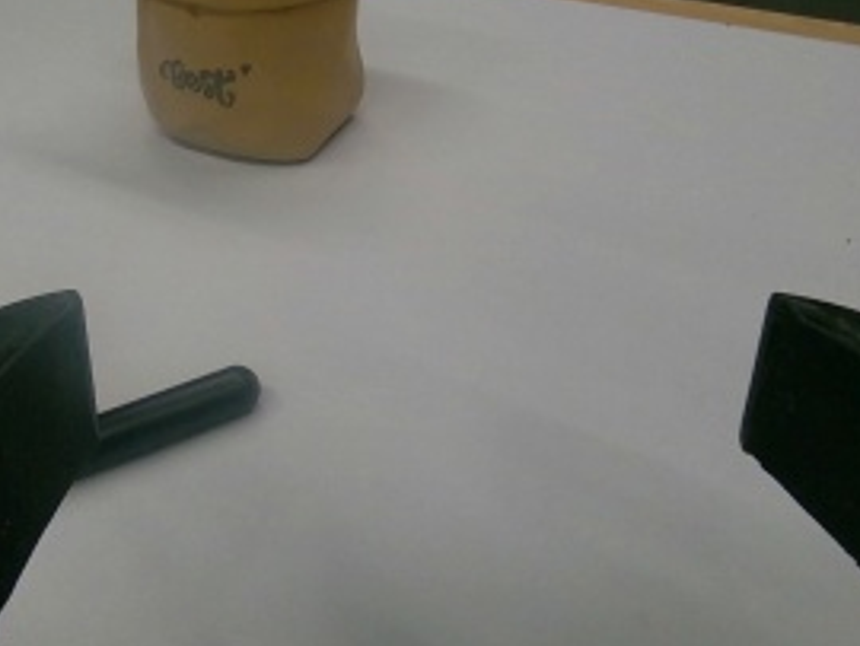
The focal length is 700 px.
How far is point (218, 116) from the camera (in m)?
0.243
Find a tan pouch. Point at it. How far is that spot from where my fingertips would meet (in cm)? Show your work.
Where the fingertips would meet: at (410, 329), depth ≈ 11.2 cm
Tan pouch: at (250, 42), depth ≈ 22.3 cm
Forward = object depth - fingertip depth = 22.3 - 11.2 = 11.1 cm
Right of the fingertips ≈ -4.3 cm
Down from the fingertips ≈ -8.6 cm
Straight-line distance = √(forward² + right² + down²) = √(11.1² + (-4.3)² + (-8.6)²) = 14.7 cm
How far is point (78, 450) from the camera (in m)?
0.083
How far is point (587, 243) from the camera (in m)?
0.217
